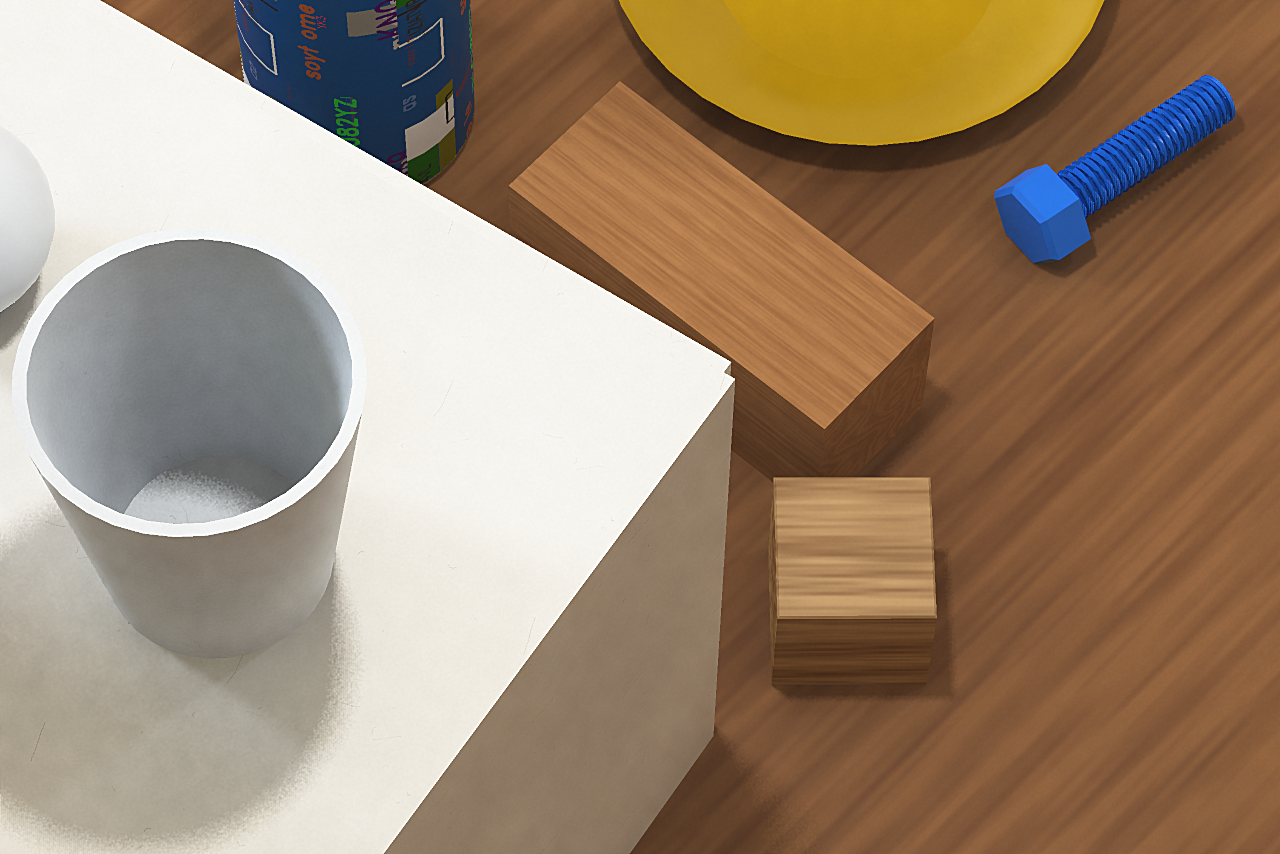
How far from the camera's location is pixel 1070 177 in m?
1.237

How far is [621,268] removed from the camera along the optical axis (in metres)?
1.183

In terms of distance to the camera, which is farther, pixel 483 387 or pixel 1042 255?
pixel 1042 255

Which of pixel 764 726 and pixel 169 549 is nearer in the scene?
pixel 169 549

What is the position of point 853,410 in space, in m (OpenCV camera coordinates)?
(0.058, -0.004, 1.170)

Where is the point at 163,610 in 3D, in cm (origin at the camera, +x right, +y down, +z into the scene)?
(-10.3, 4.0, 93.4)

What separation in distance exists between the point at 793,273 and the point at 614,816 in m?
0.164

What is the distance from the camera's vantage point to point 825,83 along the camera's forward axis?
1.265 m

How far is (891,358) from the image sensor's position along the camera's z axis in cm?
117.0

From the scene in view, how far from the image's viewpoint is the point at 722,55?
126.3cm

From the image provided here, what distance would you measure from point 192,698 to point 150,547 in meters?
0.073

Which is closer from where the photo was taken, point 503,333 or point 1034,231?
point 503,333

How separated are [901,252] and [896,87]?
52mm

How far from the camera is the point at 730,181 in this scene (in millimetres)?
1197

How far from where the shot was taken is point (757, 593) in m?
1.193

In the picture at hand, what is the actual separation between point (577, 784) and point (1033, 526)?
0.197m

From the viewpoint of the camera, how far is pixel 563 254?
120.2cm

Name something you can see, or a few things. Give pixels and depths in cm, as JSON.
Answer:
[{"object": "bolt", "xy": [1106, 172], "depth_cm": 123.7}, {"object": "cup", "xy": [197, 430], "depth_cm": 97.3}]
